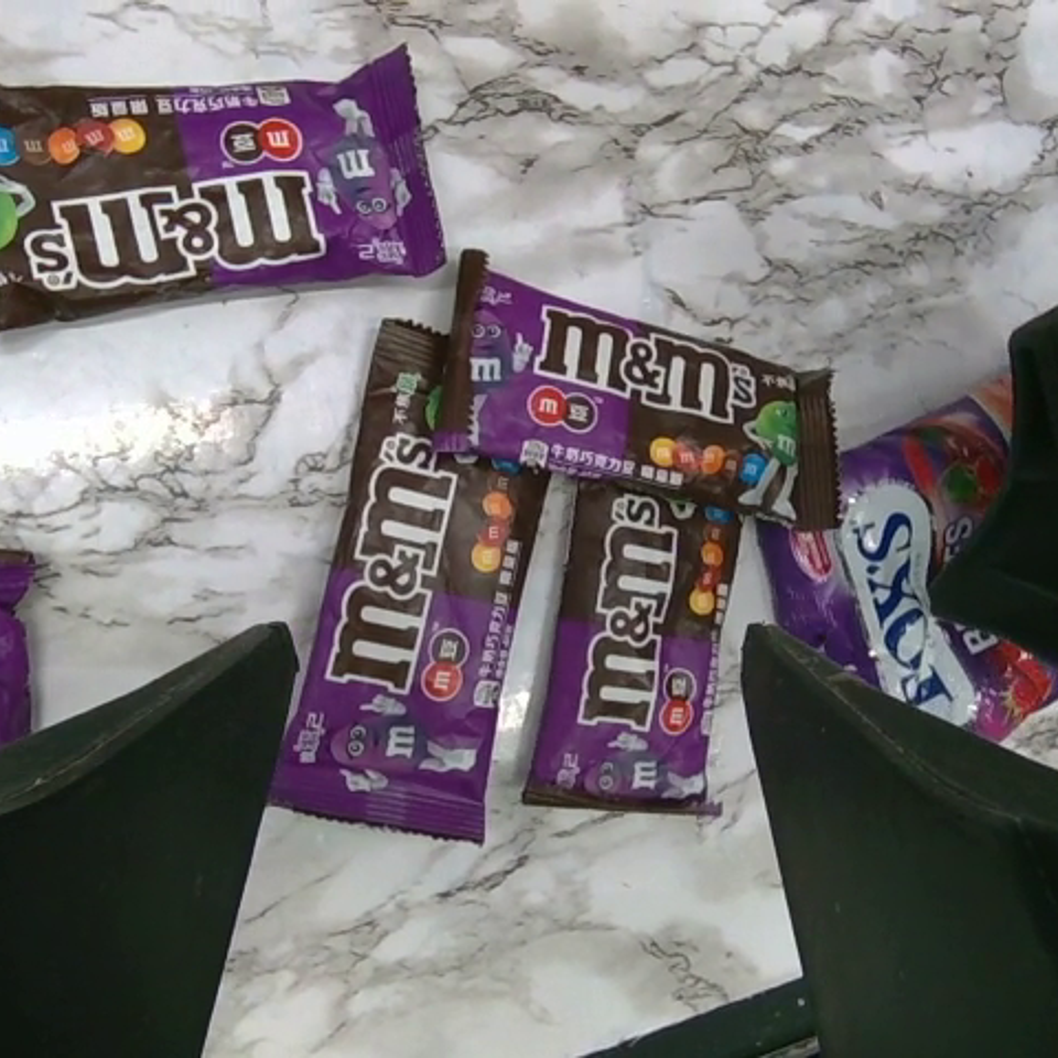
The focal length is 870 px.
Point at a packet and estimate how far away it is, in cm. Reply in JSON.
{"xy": [95, 199], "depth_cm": 21.6}
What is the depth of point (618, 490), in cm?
26.4
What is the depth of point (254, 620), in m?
0.244
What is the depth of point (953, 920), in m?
0.074
